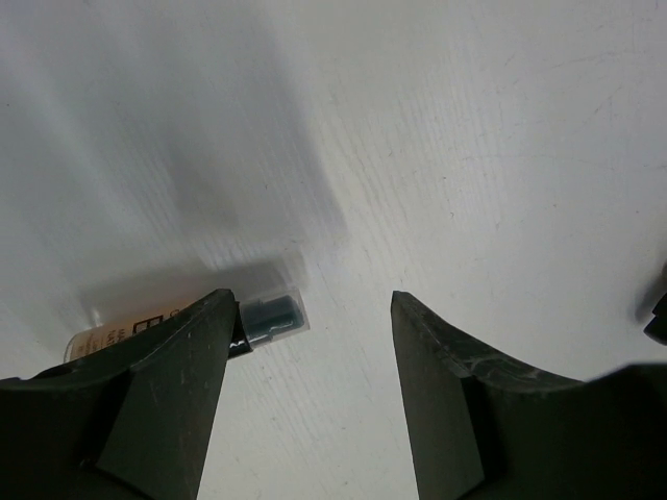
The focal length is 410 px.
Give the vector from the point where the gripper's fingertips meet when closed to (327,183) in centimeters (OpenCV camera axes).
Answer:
(0.6, -4.7, 2.5)

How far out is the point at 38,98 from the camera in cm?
14.4

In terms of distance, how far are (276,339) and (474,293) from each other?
10.5 cm

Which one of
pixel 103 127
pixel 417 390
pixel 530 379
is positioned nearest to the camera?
pixel 530 379

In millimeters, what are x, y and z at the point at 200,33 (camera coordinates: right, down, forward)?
(-45, -78, 144)

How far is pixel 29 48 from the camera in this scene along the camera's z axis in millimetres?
138

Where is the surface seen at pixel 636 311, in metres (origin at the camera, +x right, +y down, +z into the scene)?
(0.182, 0.034, 0.237)

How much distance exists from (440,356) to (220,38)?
0.432 feet

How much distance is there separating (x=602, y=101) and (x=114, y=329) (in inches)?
9.34

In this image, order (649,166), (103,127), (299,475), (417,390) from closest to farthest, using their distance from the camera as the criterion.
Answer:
(417,390), (103,127), (649,166), (299,475)

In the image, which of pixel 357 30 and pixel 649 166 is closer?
pixel 357 30

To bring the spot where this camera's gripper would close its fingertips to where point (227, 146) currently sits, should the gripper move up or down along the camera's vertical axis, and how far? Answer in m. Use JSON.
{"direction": "up", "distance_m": 0.059}

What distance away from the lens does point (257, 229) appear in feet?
0.58

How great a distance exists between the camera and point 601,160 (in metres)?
0.19

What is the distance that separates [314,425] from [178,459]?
0.14m

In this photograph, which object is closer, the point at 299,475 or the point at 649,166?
the point at 649,166

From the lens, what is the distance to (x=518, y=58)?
16.6 centimetres

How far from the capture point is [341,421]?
0.760ft

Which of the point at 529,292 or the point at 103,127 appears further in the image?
the point at 529,292

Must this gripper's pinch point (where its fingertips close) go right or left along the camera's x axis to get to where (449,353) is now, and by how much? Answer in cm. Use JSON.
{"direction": "right", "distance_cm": 3.2}

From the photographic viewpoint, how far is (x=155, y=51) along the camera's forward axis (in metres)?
0.14

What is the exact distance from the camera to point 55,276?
0.17 metres

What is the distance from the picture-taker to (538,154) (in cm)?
18.5

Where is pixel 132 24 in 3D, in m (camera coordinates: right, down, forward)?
(-0.067, -0.079, 0.140)

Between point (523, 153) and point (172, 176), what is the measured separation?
0.15 metres

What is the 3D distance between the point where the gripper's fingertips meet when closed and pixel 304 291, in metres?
0.04
